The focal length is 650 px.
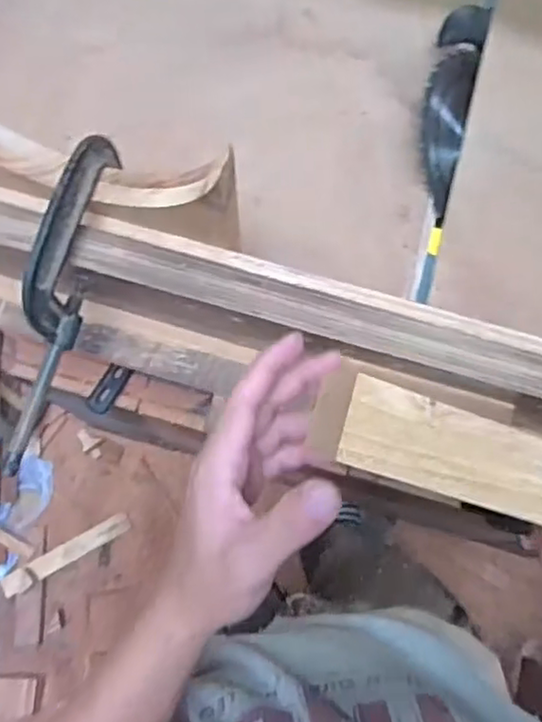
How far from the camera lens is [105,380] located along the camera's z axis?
3.091ft

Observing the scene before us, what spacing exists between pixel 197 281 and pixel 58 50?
1.279 ft

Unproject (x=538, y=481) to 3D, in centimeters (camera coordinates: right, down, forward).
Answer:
(13.4, 5.8, 33.2)

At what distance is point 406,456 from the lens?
11.97 inches

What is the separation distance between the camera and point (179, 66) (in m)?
0.700

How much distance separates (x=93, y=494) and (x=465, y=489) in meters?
1.291

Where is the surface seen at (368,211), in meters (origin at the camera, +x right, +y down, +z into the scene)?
(0.101, -0.158, 0.661)

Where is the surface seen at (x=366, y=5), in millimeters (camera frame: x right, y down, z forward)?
(114, -427, 737)

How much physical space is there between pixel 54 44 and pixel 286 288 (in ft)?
1.446

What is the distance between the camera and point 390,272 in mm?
643

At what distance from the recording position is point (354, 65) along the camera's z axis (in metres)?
0.702

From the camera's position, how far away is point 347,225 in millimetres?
655

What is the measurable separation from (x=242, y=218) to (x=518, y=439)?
0.393m

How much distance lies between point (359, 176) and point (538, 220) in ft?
0.619

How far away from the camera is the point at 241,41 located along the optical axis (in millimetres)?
702

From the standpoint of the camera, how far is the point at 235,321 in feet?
1.817

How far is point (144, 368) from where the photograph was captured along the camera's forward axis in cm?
62.3
